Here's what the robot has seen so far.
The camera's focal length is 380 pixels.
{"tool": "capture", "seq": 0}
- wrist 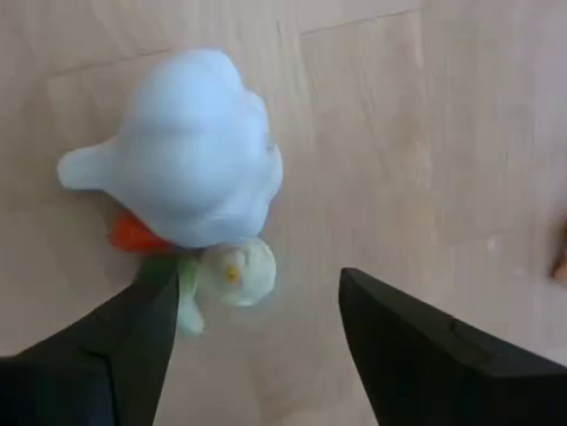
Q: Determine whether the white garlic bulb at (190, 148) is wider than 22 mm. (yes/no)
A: Yes
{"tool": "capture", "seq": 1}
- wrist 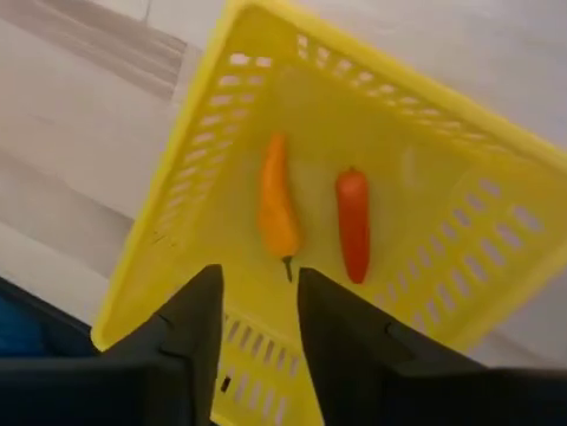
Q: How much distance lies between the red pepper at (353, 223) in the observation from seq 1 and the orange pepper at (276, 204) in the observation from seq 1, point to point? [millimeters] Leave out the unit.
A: 33
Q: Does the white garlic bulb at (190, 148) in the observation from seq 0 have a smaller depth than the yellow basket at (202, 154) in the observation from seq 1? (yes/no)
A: Yes
